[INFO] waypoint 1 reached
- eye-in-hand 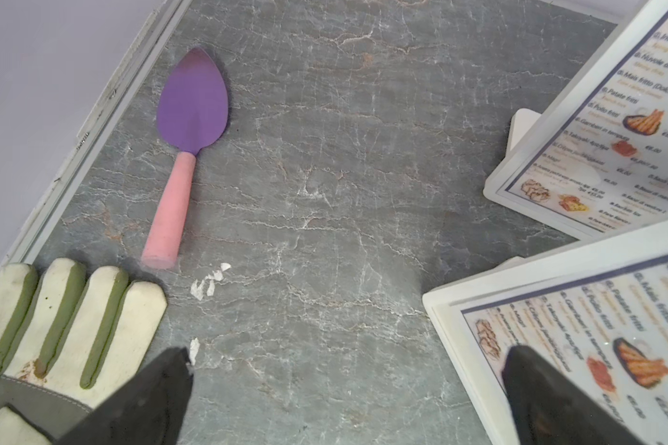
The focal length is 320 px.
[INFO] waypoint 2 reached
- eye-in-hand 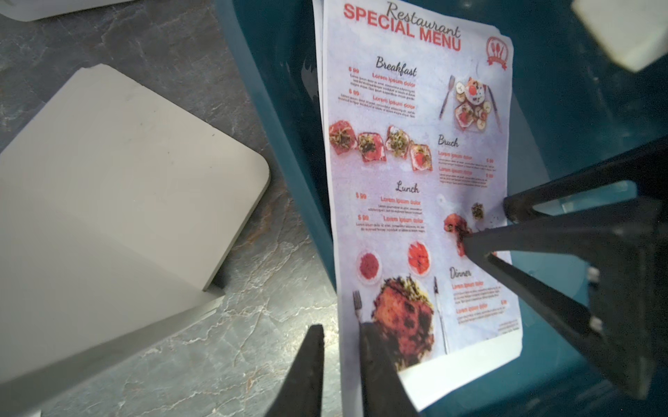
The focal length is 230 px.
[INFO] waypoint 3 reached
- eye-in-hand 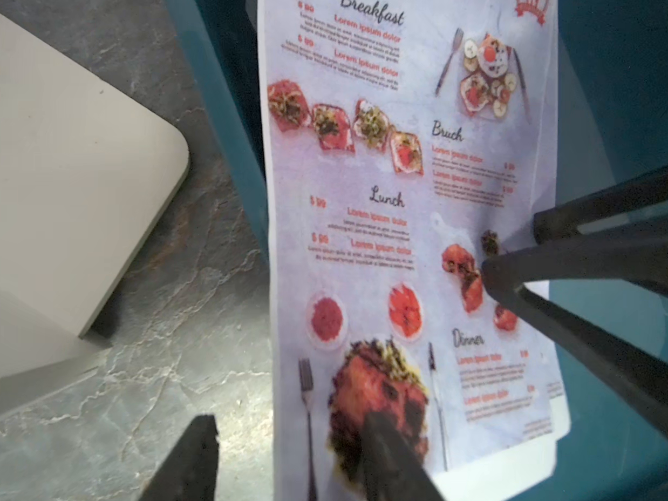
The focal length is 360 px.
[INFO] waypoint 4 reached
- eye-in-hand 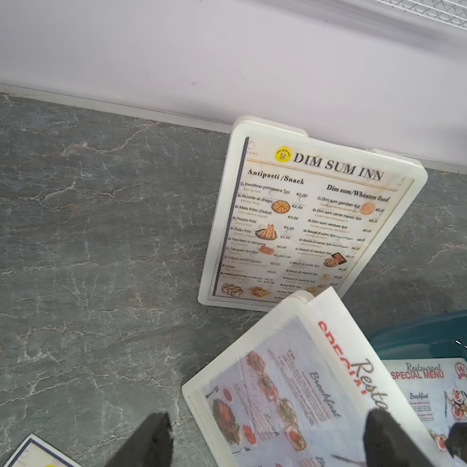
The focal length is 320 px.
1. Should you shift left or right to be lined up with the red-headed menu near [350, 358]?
right
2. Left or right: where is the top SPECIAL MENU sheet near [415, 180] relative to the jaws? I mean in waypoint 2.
right
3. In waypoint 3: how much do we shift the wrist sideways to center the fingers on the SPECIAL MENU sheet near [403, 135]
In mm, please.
right: 50
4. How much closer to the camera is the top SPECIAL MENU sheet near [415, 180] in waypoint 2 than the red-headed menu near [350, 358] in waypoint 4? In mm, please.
24
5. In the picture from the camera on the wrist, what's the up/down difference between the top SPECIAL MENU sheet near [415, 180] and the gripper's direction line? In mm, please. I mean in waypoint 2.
up: 34
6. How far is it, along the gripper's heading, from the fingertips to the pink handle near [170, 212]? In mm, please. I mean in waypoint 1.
177
